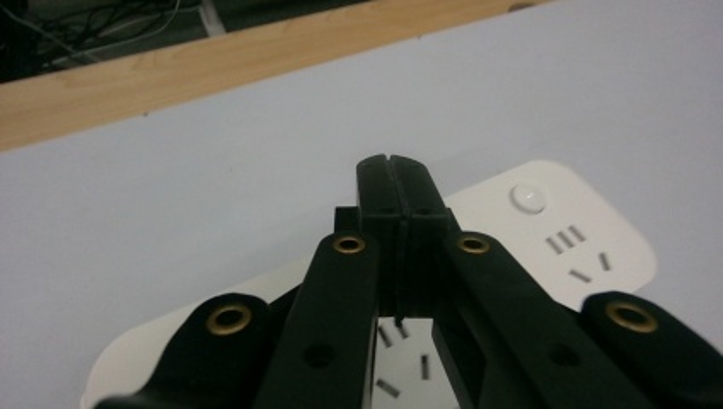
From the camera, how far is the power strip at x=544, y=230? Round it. Close to 15 cm.
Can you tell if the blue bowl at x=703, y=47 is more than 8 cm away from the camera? This image doesn't seem to have a blue bowl in it.
